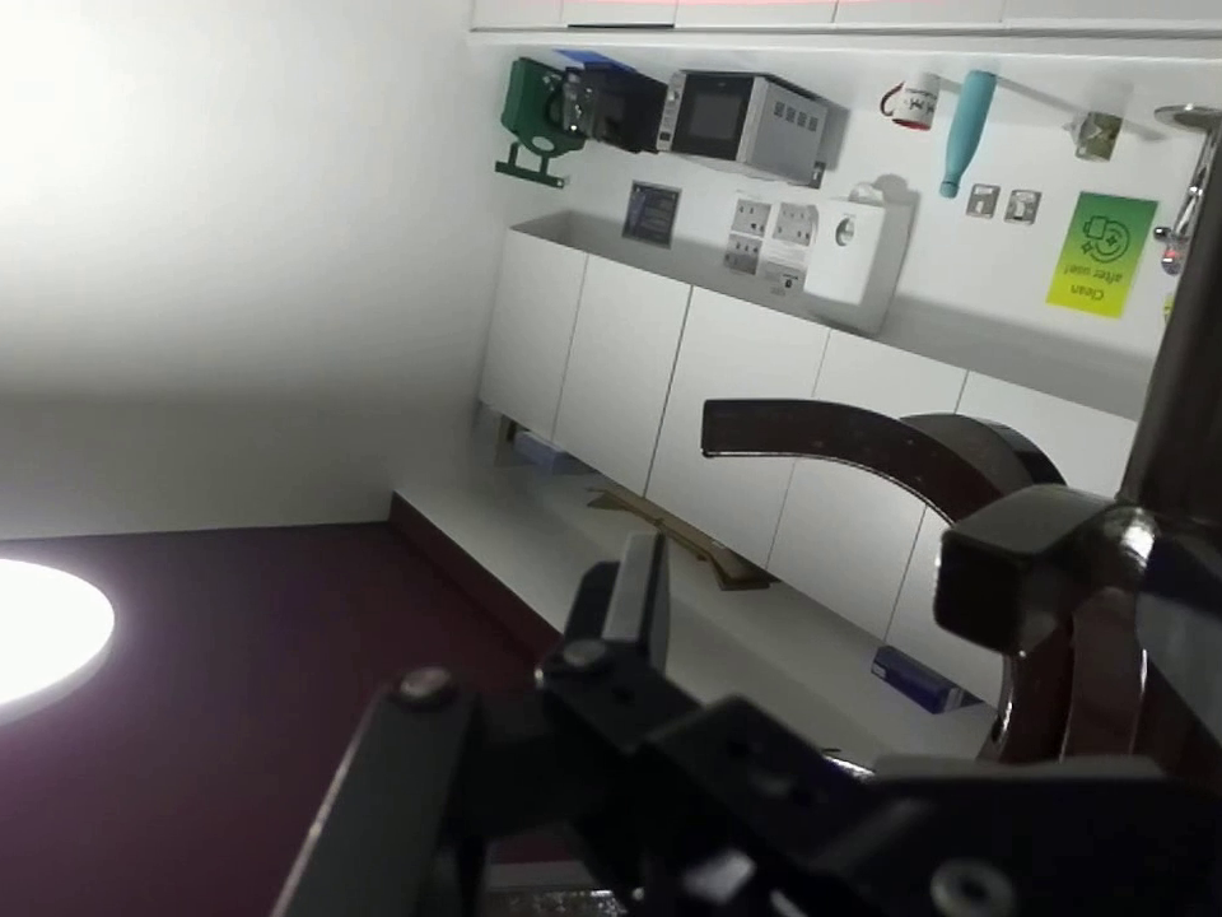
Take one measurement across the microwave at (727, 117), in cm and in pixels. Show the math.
Physical size ≈ 50.4 cm
Edges: (665, 103), (821, 140)
Size in the image = √((821 − 665)² + (140 − 103)²) = 160 px
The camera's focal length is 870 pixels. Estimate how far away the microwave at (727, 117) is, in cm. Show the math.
Distance from the camera = focal length × physical size / size in the image = 870 × 50.4 / 160 = 274.1 cm
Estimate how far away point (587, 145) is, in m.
3.62
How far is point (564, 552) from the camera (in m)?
3.22
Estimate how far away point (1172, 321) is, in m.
0.24
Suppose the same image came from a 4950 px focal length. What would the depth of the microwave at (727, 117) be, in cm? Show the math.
Distance from the camera = focal length × physical size / size in the image = 4950 × 50.4 / 160 = 1559.2 cm
